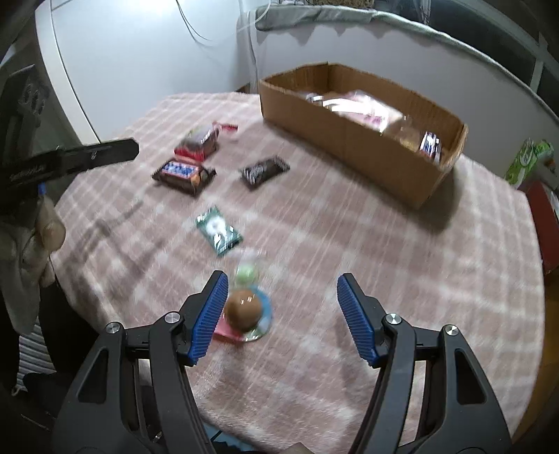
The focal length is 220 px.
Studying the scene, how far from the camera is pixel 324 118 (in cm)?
20.5

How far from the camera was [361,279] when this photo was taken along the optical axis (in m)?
0.156

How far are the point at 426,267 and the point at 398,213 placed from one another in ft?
0.201

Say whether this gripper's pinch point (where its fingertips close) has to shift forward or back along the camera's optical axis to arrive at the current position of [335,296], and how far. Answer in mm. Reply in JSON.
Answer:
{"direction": "forward", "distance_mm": 21}

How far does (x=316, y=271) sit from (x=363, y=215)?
74mm

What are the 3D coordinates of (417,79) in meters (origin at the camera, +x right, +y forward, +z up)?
(0.428, 0.463, 0.440)

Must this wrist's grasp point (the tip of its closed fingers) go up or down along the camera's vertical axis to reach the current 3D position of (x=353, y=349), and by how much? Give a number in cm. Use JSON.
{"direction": "down", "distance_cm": 5.4}

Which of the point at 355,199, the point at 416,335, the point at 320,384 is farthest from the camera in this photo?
the point at 355,199

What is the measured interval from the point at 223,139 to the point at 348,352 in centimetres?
28.6

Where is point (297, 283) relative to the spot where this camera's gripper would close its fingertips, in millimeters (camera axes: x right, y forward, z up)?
(12, 29, -11)

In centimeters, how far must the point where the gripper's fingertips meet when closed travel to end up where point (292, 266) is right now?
3.9

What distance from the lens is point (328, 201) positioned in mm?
204

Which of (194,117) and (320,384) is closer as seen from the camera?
(320,384)

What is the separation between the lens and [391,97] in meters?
0.267

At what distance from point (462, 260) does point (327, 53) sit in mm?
704

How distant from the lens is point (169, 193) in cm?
22.3

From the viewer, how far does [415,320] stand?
5.12 inches

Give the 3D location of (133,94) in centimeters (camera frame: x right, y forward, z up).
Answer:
(-35.0, 35.7, 30.0)

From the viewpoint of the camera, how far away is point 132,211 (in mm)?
212

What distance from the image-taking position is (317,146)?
0.249 m

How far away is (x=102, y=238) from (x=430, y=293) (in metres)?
0.344

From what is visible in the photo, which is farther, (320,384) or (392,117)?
(392,117)

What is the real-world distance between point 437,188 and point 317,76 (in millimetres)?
269

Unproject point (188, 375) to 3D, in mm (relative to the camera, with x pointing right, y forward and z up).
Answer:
(-67, 117, -114)

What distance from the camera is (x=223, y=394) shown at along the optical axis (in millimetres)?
111

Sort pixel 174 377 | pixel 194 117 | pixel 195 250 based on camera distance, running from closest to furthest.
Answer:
pixel 174 377 < pixel 195 250 < pixel 194 117

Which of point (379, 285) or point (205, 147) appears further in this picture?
point (205, 147)
